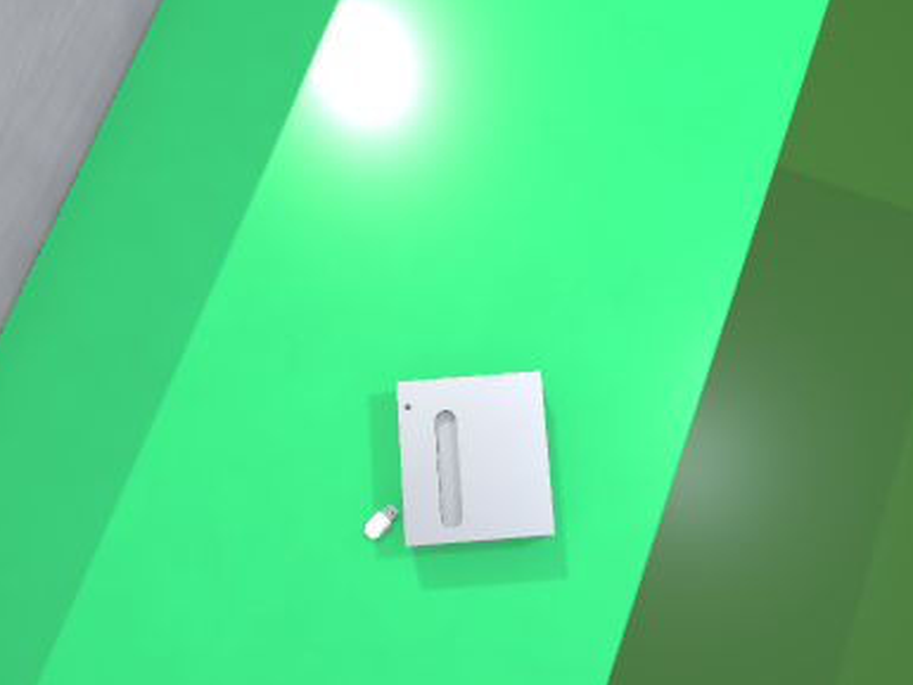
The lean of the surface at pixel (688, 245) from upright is 90°.
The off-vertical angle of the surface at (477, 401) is 90°.
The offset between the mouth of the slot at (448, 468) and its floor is 11 mm.
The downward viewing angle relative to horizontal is 77°.
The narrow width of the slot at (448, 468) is 21 mm.
